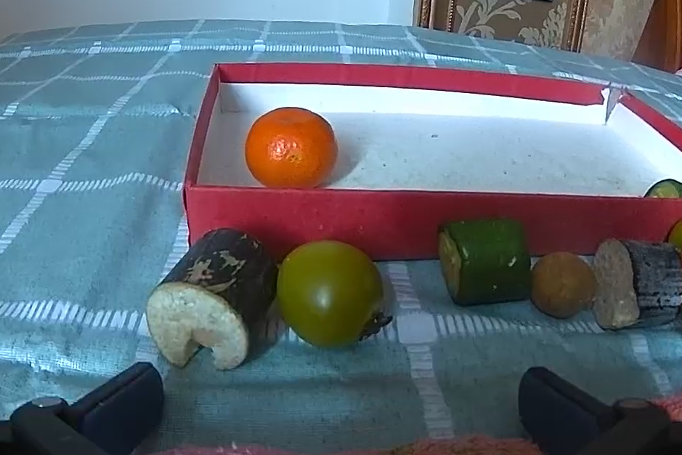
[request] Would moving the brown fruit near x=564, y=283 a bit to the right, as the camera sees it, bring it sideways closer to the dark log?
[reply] no
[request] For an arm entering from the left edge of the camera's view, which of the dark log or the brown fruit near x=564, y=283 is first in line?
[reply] the dark log
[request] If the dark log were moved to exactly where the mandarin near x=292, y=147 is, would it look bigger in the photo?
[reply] no
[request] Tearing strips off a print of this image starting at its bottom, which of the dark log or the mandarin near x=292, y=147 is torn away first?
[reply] the dark log
